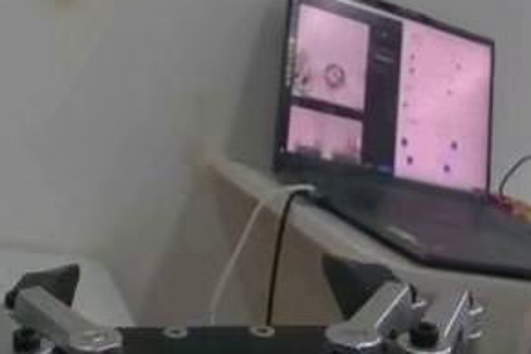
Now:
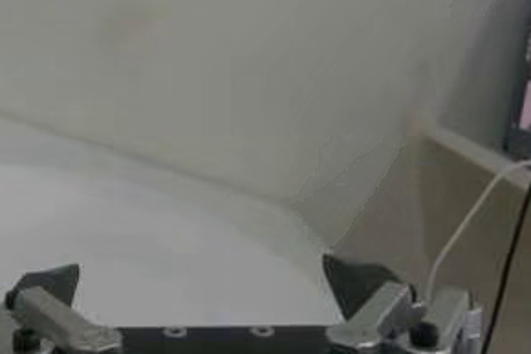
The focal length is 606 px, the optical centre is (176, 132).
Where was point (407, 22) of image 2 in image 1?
[177, 62]
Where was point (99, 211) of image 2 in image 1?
out of view
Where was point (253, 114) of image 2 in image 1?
[37, 171]
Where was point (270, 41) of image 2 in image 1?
[42, 97]
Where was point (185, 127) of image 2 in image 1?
out of view
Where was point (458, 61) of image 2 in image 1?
[233, 91]
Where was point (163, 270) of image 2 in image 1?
out of view
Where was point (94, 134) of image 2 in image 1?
out of view
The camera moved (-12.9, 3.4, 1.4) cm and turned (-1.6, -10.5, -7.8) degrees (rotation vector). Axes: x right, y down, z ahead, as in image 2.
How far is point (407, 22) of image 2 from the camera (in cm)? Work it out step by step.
In image 1: (177, 62)
Lens distortion: small
Corrected for the turn = (177, 62) rotated by (1.6, 10.5, 7.8) degrees = (300, 52)
Disparity in x = 300 - 407 = -107 px
Pixels from centre = 300 - 176 = 124 px
Depth = (focal length × move right - pixels from centre × move ahead) / disparity = (606 × (-12.9) - 124 × 1.4) / (-107) = (-7817.4 - 173.6) / (-107) = -7991 / (-107) = 74.7 cm
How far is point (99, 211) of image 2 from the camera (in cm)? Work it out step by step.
In image 1: out of view, so can't triangulate
Estimated depth ≈ 47.9 cm
